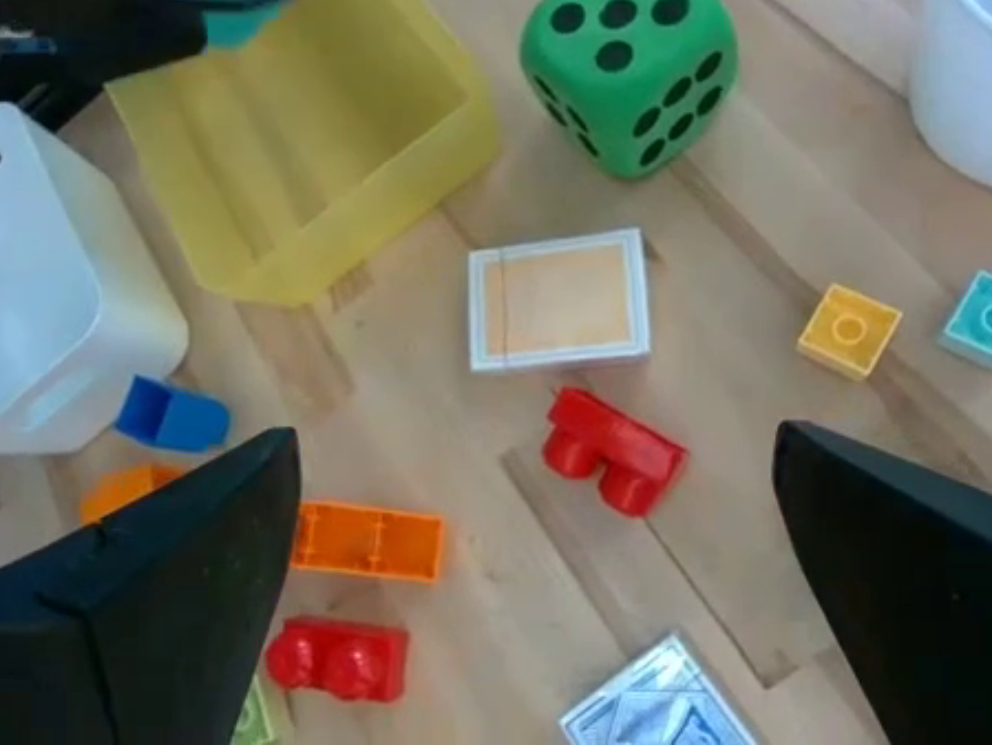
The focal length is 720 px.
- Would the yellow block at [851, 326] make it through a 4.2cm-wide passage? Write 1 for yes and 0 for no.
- 1
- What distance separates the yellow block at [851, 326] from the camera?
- 31.8cm.
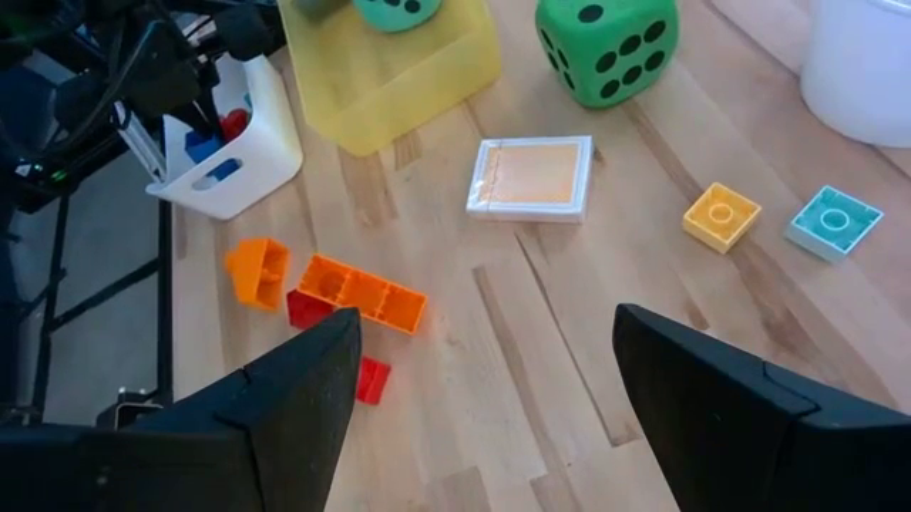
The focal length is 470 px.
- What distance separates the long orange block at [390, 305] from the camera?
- 36.1cm.
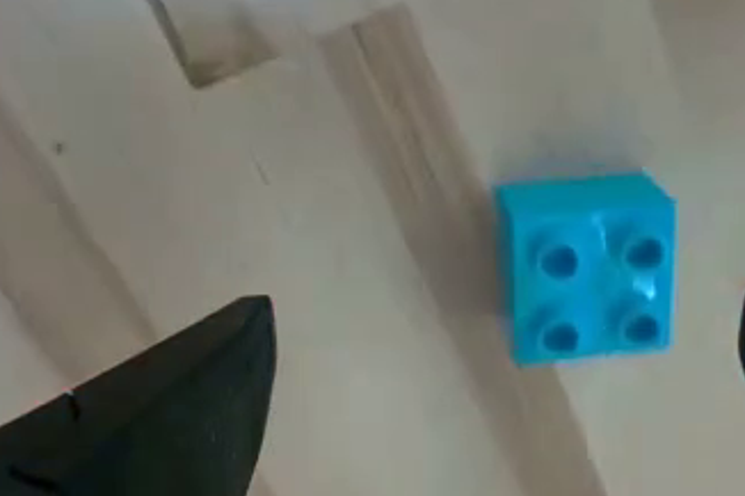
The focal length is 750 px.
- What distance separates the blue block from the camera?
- 14.0cm.
